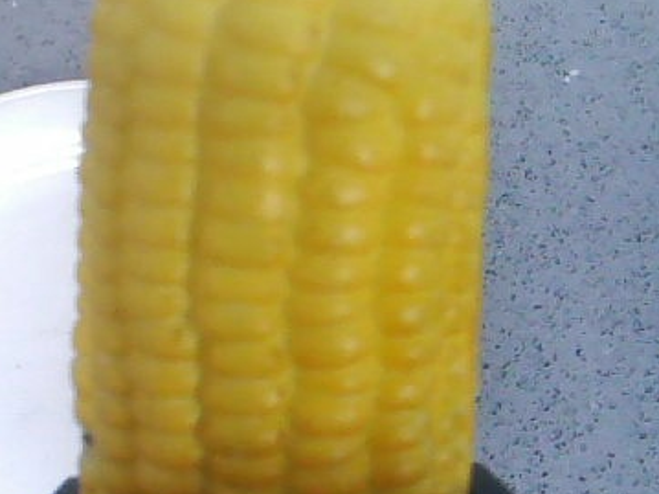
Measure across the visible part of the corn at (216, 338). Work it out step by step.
Physical size: about 4.4 cm
Edges: (75, 333), (475, 348)
Apparent size = sqrt((475 - 75)^2 + (348 - 333)^2) = 400 px
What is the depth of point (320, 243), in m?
0.088
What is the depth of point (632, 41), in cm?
36.8
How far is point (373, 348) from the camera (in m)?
0.091
